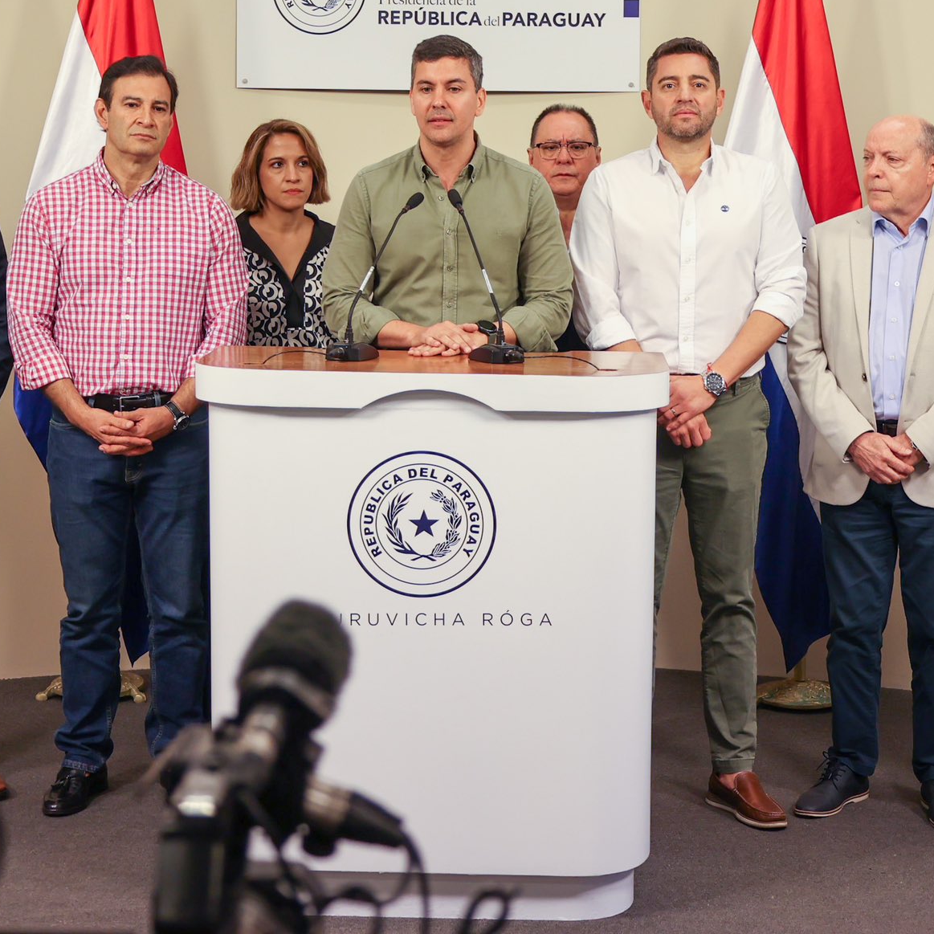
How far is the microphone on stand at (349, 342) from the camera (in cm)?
240.4
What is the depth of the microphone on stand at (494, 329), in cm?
238.1
